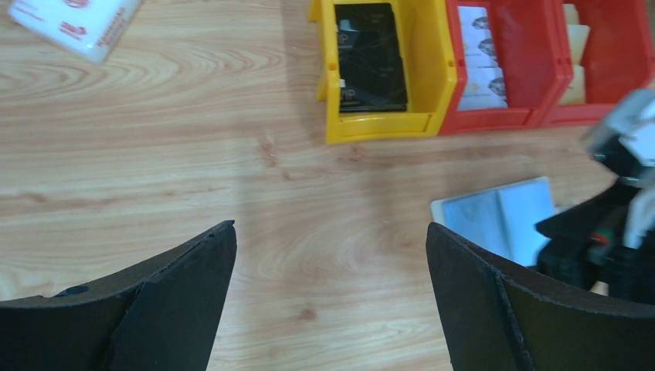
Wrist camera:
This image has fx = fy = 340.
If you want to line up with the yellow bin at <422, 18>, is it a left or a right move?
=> right
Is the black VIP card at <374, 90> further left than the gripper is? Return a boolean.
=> false
